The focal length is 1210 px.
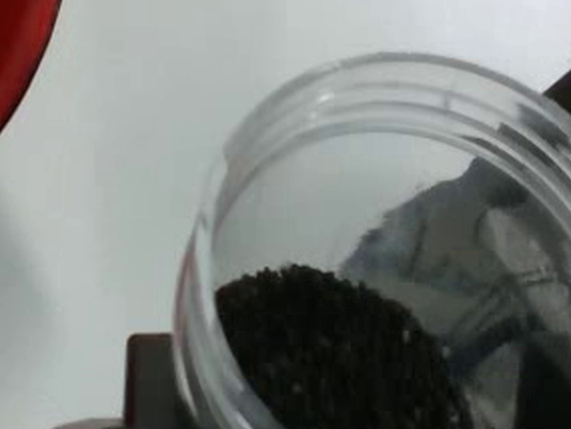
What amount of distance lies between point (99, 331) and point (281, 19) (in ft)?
0.414

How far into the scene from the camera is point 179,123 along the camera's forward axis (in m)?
0.388

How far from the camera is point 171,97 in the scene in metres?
0.384

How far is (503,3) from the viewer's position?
1.734 feet

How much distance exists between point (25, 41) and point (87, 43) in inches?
3.60

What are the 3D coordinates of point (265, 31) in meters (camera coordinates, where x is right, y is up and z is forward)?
(-0.007, 0.062, 0.414)

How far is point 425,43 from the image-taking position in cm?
48.9

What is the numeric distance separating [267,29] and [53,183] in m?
0.104

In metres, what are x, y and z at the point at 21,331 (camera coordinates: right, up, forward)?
(-0.078, -0.035, 0.350)

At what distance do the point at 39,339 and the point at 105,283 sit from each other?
0.029m

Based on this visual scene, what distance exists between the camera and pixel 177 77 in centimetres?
38.4

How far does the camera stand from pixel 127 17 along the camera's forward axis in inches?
14.32

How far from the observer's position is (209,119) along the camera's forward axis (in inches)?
15.70

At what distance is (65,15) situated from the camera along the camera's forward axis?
1.132ft

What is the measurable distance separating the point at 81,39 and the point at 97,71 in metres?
0.011

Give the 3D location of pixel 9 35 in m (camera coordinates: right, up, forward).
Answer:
(-0.060, 0.039, 0.262)

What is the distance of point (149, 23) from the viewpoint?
37.1cm
